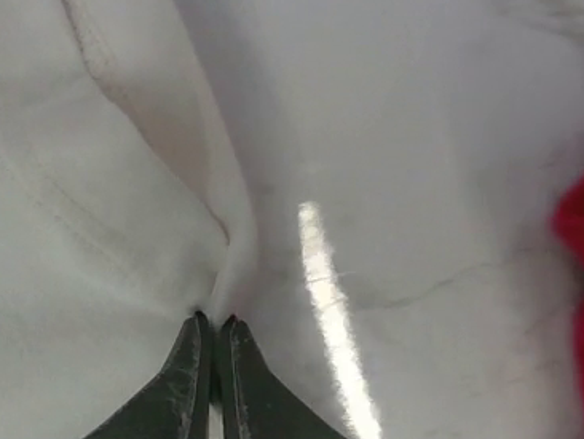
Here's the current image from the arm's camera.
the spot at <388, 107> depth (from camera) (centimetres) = 14.6
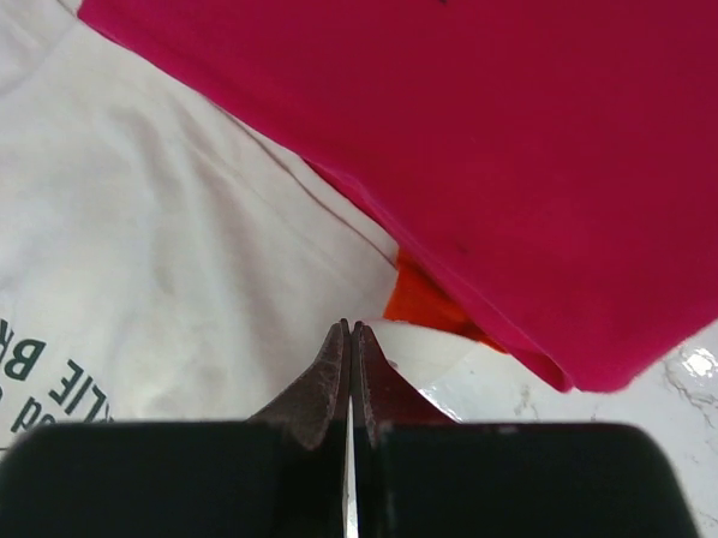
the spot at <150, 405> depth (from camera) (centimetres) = 27.6
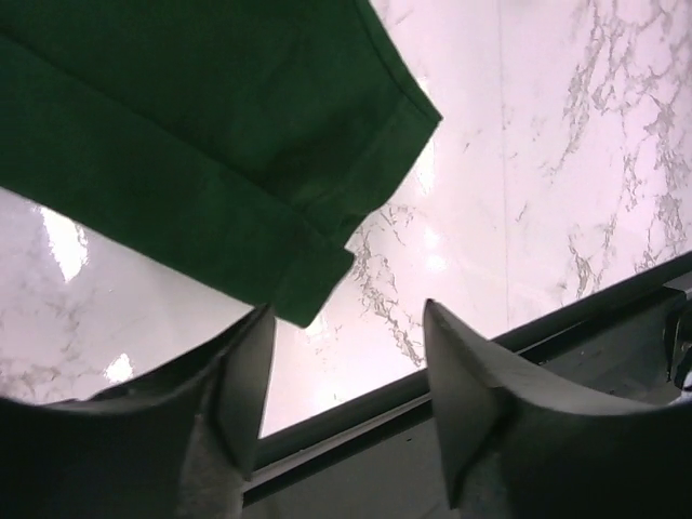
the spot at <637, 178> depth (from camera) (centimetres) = 30.0
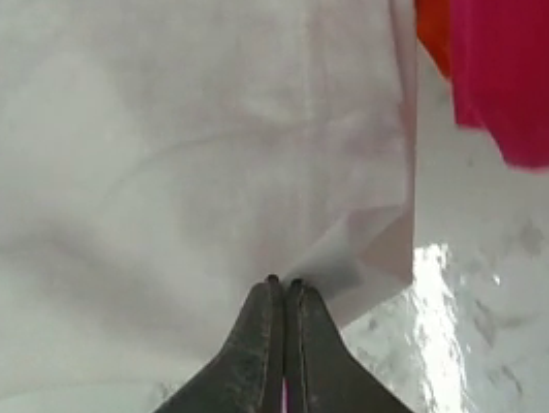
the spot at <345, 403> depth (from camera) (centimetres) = 9.0
